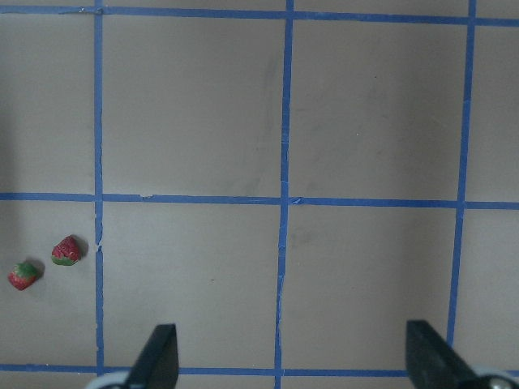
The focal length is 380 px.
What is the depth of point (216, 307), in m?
0.508
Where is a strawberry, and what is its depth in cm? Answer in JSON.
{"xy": [66, 253], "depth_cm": 47.4}
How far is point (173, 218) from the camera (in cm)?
49.7
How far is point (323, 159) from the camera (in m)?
0.496
